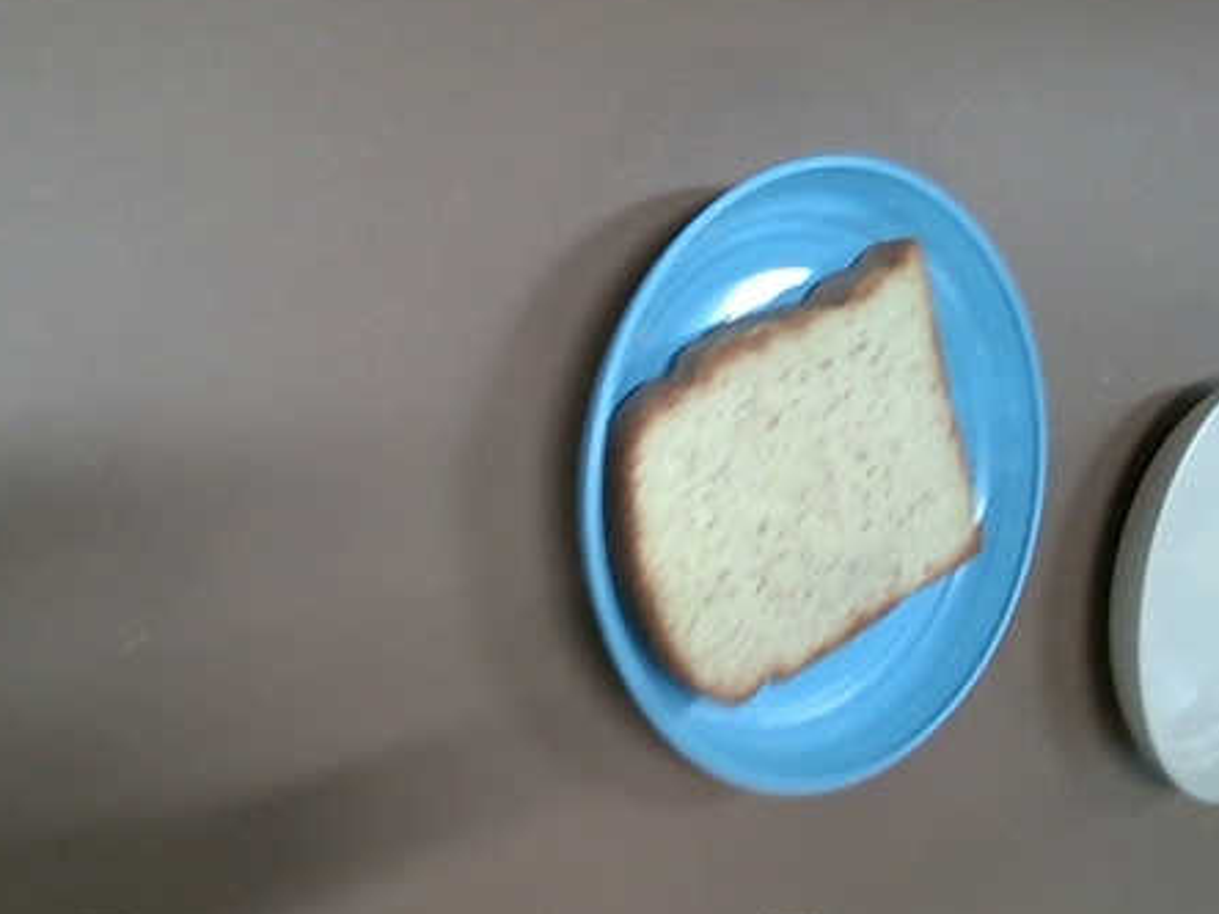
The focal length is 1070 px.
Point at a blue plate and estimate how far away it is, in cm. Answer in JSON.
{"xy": [829, 725], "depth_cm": 36.1}
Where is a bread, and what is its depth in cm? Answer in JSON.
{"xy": [793, 488], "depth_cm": 32.6}
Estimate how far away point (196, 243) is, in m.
0.252
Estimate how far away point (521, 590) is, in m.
0.309
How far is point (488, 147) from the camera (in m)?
0.286
